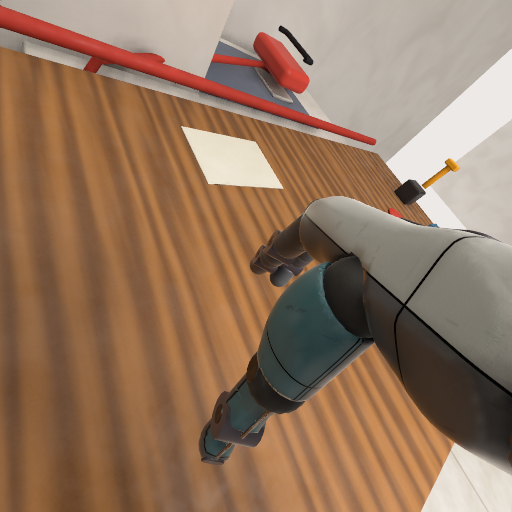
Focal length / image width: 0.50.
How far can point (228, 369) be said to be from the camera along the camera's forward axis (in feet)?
1.388

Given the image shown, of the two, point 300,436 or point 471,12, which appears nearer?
point 300,436

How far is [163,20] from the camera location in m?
0.764

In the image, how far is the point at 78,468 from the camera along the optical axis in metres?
0.283

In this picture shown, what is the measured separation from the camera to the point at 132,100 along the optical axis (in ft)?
2.169

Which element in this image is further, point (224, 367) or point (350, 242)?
point (224, 367)

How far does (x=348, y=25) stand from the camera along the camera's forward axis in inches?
69.06

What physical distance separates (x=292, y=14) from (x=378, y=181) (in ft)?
3.679

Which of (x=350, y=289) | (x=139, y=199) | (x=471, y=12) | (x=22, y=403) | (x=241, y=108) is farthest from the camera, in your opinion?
(x=471, y=12)

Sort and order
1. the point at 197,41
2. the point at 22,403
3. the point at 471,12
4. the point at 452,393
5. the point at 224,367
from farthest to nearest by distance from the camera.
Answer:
the point at 471,12
the point at 197,41
the point at 224,367
the point at 22,403
the point at 452,393

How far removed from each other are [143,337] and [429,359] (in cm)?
38.9

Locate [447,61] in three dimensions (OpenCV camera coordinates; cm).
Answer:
(176.3, -179.0, 247.5)

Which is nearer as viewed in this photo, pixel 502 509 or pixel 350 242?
pixel 350 242

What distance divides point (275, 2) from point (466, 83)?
8.757ft

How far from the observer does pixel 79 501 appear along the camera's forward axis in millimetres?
271

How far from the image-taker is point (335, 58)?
1929mm

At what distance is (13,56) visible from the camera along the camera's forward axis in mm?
539

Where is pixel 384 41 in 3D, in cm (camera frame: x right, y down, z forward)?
(94.8, -158.2, 198.4)

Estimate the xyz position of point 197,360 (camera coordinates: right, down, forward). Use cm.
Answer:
(-8.8, 15.8, 40.6)

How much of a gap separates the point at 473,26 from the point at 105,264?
3.344m

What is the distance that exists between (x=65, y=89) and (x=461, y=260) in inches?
29.82

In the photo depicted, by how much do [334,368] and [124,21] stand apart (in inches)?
39.47

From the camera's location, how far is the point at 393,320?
0.242ft
